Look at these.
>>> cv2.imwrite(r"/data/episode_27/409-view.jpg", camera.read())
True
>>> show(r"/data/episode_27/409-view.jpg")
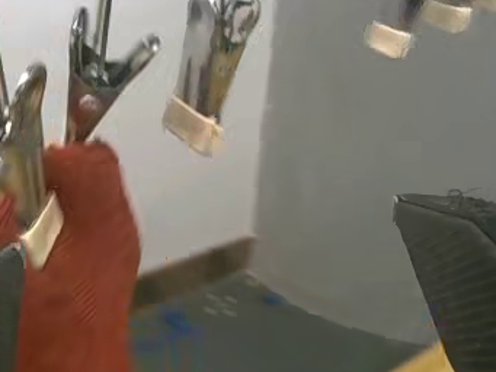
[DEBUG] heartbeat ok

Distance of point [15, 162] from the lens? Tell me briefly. I'd estimate 115 mm.
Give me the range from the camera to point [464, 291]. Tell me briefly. Point [464, 291] sits about 89 mm away.
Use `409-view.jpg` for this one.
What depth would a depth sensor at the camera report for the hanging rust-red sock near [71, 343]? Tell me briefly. The hanging rust-red sock near [71, 343] sits about 121 mm away.
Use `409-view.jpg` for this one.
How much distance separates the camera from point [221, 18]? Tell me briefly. Estimated at 156 mm.
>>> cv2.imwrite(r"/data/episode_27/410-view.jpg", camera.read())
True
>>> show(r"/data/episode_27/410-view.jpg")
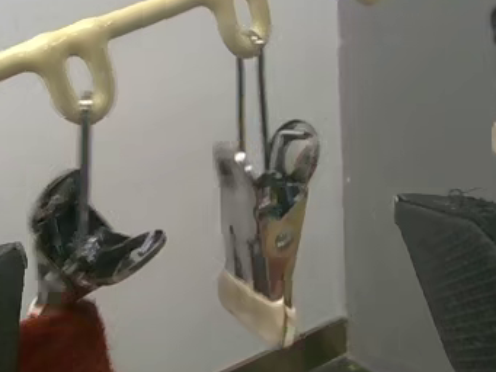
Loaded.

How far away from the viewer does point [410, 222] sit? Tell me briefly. Maybe 111 mm.
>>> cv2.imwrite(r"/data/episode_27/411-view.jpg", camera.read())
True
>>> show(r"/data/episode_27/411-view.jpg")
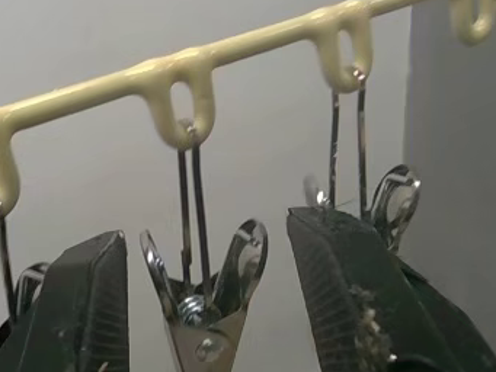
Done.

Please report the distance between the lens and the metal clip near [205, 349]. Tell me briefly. 136 mm, roughly.
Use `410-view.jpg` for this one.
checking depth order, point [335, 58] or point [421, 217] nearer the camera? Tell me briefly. That's point [421, 217].
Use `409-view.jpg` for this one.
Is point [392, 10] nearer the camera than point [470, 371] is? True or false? false
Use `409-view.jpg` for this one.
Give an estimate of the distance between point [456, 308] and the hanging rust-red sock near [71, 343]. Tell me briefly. Close to 77 mm.
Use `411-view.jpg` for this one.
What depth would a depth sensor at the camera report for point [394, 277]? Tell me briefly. Point [394, 277] sits about 78 mm away.
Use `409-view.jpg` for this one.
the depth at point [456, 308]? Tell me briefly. I'd estimate 92 mm.
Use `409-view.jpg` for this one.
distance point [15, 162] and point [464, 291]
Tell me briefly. I get 86 mm.
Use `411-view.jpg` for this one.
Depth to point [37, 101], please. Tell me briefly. Depth: 101 mm.
